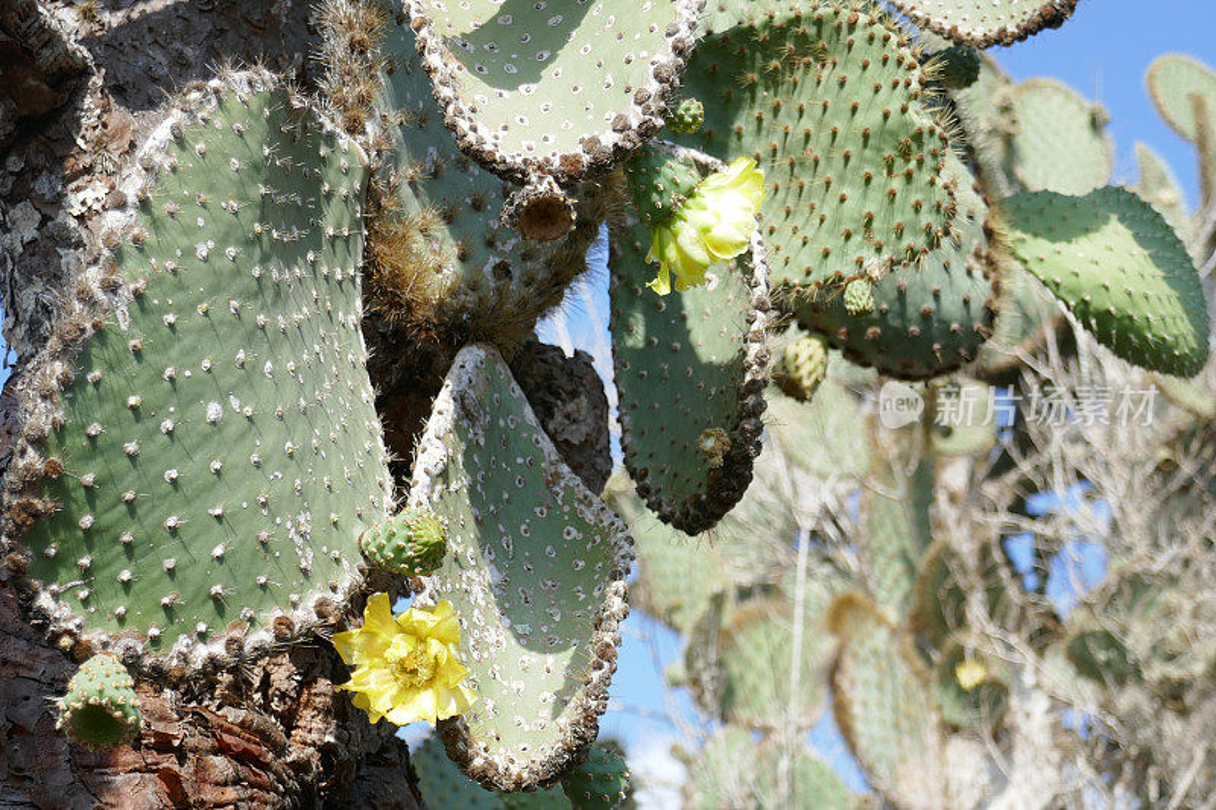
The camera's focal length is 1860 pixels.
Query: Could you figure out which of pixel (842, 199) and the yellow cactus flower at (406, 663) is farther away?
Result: pixel (842, 199)
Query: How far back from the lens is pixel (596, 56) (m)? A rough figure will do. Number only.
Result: 1.03
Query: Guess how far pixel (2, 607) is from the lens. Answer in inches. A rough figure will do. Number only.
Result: 39
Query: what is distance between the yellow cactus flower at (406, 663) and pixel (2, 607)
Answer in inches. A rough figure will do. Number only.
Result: 9
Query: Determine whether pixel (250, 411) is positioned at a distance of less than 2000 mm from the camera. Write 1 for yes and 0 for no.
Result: 1
